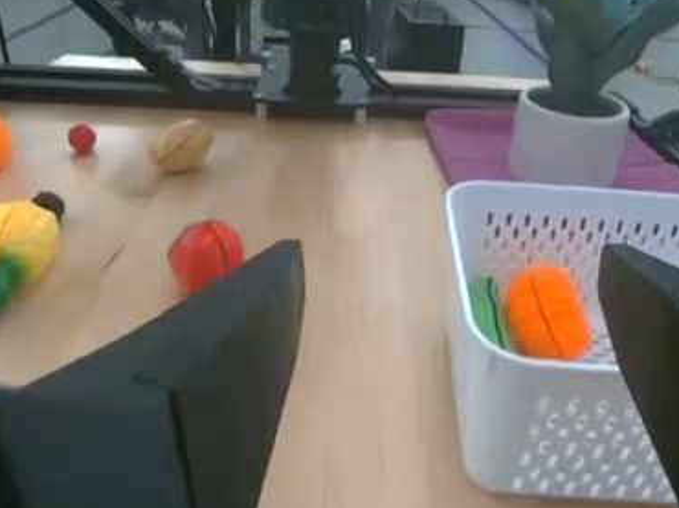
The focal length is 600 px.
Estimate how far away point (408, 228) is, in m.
0.467
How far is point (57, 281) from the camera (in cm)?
37.2
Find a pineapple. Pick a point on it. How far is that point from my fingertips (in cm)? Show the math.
Where the fingertips would meet: pixel (448, 285), depth ≈ 10.9 cm
Pineapple: pixel (8, 250), depth ≈ 34.2 cm
Ahead = object depth - fingertip depth = 34.2 - 10.9 = 23.3 cm
Right of the fingertips ≈ -23.1 cm
Down from the fingertips ≈ 2.0 cm
Straight-line distance = sqrt(ahead^2 + right^2 + down^2) = sqrt(23.3^2 + (-23.1)^2 + 2.0^2) = 32.9 cm
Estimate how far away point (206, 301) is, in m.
0.079
